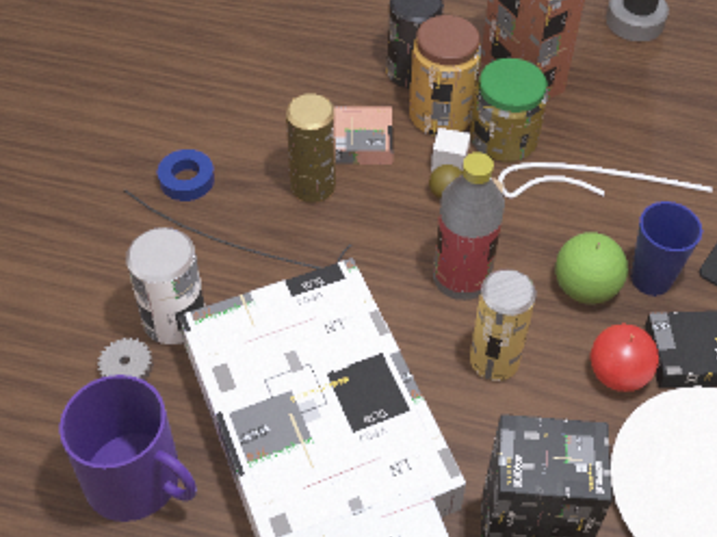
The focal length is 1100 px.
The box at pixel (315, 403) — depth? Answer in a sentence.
Seen from the camera, the box at pixel (315, 403) lies at a depth of 107.0 centimetres.
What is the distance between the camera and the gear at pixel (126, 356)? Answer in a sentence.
Along the camera's viewing axis, the gear at pixel (126, 356) is 115.0 centimetres out.
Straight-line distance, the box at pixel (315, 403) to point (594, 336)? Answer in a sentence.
The real-world distance between the box at pixel (315, 403) and point (594, 336) is approximately 32.1 centimetres.
